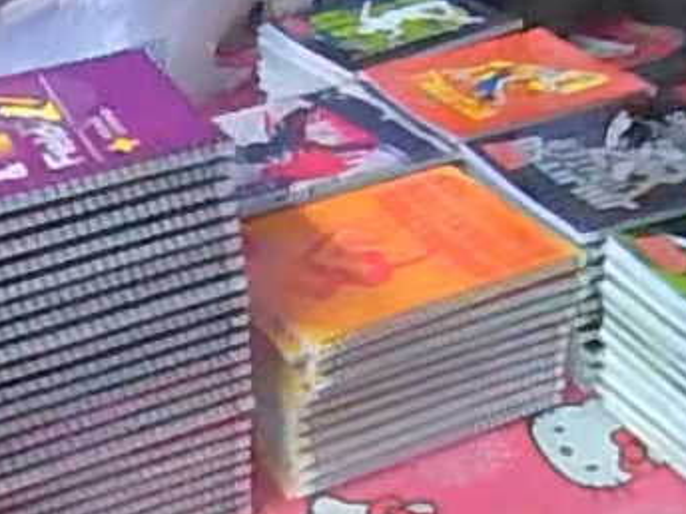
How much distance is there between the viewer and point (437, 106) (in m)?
0.929

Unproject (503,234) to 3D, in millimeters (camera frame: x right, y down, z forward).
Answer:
(104, -16, 747)

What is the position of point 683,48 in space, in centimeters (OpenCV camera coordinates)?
(37.1, -23.0, 124.6)

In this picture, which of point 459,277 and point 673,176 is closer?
point 459,277

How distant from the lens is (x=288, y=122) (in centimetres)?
89.7

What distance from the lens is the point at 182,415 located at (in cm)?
62.6

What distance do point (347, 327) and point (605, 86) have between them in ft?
1.265

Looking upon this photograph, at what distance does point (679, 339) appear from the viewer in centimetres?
69.0

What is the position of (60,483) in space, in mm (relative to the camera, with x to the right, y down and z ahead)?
(-155, 124, 611)

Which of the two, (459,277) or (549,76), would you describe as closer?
(459,277)

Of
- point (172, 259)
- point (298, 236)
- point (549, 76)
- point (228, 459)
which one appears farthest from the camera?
point (549, 76)

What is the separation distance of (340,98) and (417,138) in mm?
90

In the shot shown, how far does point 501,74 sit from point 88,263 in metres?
0.506

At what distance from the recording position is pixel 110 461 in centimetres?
62.0

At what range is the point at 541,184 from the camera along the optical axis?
806 mm

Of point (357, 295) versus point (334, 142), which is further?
point (334, 142)

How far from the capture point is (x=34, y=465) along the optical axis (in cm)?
59.8

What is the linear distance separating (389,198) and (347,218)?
0.122 feet

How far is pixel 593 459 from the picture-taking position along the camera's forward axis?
2.422 feet

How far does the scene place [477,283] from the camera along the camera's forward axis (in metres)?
0.690

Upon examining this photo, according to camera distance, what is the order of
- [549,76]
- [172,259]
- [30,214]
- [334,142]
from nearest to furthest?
[30,214]
[172,259]
[334,142]
[549,76]

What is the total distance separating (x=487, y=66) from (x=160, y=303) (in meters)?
0.486
